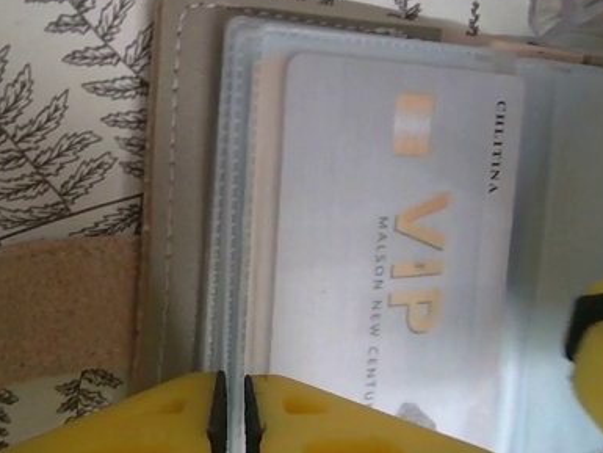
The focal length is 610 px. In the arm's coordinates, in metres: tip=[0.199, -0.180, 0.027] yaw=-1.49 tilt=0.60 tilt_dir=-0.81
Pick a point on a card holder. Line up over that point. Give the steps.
Card holder: at (179, 193)
Where the gripper would land: (205, 375)
Gap right in the picture ≈ -0.003 m
Gap up in the picture ≈ 0.030 m
Picture right, in the arm's axes = (cos(yaw), sin(yaw)) = (cos(-1.49), sin(-1.49)) = (0.081, -0.997)
Picture up, in the arm's axes = (-sin(yaw), cos(yaw)) = (0.997, 0.081)
Move = gap right × picture right + gap up × picture up = -0.003 × (0.081, -0.997) + 0.030 × (0.997, 0.081) = (0.030, 0.005) m
New position = tip + move = (0.199, -0.180) + (0.030, 0.005) = (0.229, -0.175) m
Length of the move = √(0.030² + 0.005²) = 0.030 m
Lined up before moving (within 0.02 m)? 0.030 ≥ 0.02, so no
